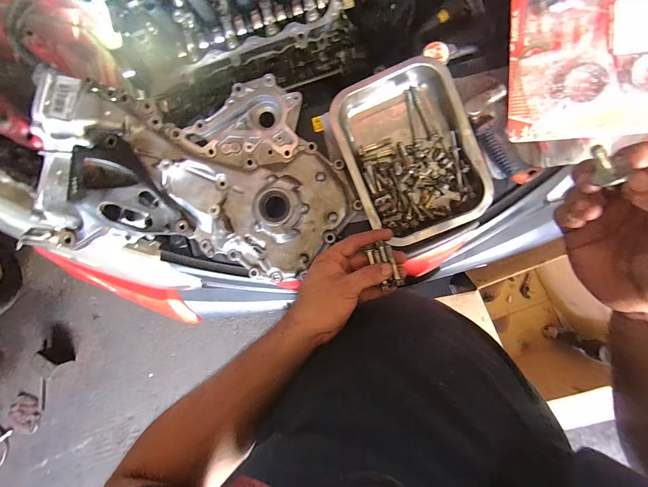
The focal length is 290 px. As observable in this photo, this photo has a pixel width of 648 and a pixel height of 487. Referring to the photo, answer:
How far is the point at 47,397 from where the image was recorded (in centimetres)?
167.1

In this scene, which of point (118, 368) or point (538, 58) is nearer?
point (538, 58)

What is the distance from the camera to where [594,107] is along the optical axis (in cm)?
40.7

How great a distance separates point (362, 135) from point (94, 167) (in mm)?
410

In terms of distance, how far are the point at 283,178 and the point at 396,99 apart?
23.0 centimetres

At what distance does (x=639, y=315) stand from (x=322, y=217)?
1.155 ft

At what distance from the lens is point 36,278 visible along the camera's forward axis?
5.475ft

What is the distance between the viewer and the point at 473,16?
0.52 meters

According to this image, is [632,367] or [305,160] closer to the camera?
[632,367]

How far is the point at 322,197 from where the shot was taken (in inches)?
18.18

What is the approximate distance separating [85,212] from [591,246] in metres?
0.60

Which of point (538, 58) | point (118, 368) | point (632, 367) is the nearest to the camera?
point (632, 367)

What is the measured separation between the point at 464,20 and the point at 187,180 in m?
0.57

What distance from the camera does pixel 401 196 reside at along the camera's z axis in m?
0.48

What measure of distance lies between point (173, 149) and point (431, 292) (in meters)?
1.15

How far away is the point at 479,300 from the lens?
994 mm

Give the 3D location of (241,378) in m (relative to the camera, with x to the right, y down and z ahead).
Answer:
(-0.082, 0.135, 0.288)

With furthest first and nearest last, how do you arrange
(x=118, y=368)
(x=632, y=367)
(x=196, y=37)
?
(x=118, y=368) > (x=196, y=37) > (x=632, y=367)

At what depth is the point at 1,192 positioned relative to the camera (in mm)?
517

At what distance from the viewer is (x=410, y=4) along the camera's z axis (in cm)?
55.6

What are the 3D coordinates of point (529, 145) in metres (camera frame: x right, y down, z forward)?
(0.320, -0.152, 0.450)

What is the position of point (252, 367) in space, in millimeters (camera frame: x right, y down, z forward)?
(-70, 122, 286)

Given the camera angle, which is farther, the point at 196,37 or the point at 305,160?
the point at 196,37
